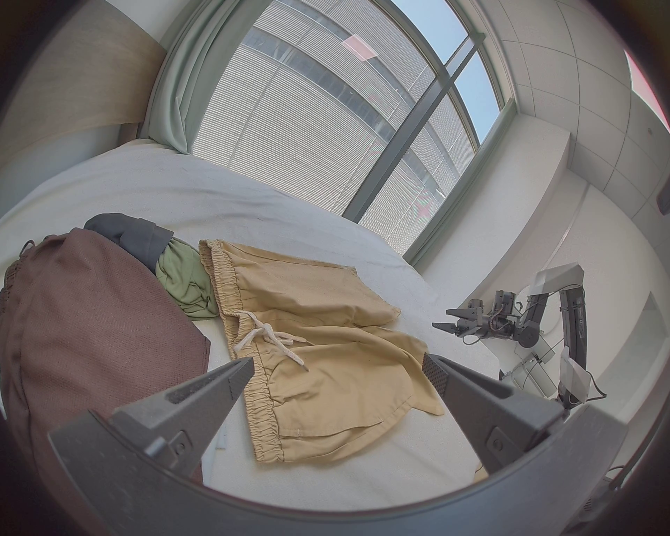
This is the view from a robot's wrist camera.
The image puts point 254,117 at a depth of 81.1 cm.
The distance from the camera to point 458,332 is 41.6 cm.
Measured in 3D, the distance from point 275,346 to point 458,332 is 46.1 cm.
